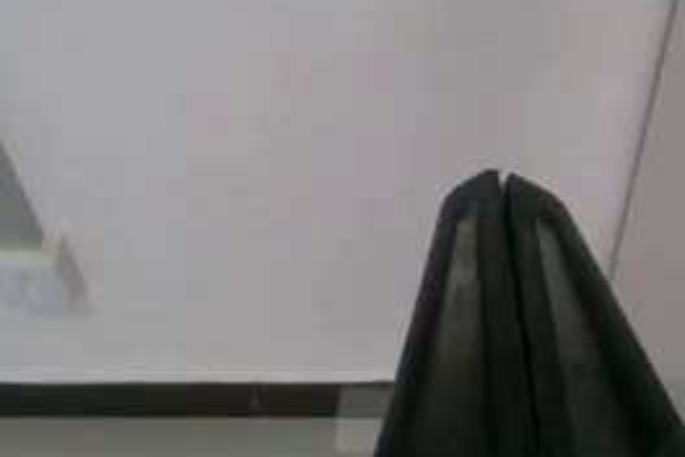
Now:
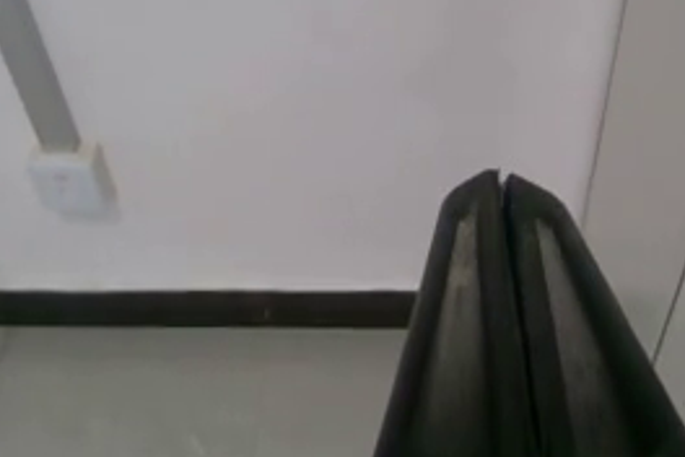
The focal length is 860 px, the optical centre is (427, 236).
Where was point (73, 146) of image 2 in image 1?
[35, 242]
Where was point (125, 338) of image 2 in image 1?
[100, 431]
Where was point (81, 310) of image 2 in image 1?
[51, 402]
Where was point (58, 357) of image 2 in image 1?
[25, 453]
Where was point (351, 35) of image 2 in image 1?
[343, 126]
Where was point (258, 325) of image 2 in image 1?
[244, 417]
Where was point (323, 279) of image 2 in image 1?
[314, 370]
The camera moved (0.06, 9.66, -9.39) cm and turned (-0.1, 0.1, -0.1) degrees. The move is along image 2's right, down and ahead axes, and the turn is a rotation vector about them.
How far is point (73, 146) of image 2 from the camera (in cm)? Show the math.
Same point in image 1: (35, 242)
Lens distortion: small
With the camera's turn undone = (35, 242) rotated by (0.1, -0.1, 0.1) degrees = (33, 240)
Parallax in y = 240 - 146 = 94 px
Pixels from centre = 240 - 236 = 4 px
Depth = (focal length * move down - pixels from centre * move ahead) / parallax = (860 * 9.66 - 4 * (-9.39)) / 94 = (8307.6 - (-37.56)) / 94 = 8345.16 / 94 = 88.8 cm
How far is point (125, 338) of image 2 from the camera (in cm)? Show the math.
Same point in image 1: (100, 431)
Lens distortion: small
With the camera's turn undone = (100, 431) rotated by (0.1, -0.1, 0.1) degrees = (98, 429)
Parallax in y = 429 - 338 = 91 px
Pixels from centre = 429 - 236 = 193 px
Depth = (focal length * move down - pixels from centre * move ahead) / parallax = (860 * 9.66 - 193 * (-9.39)) / 91 = (8307.6 - (-1812.27)) / 91 = 10119.87 / 91 = 111.2 cm
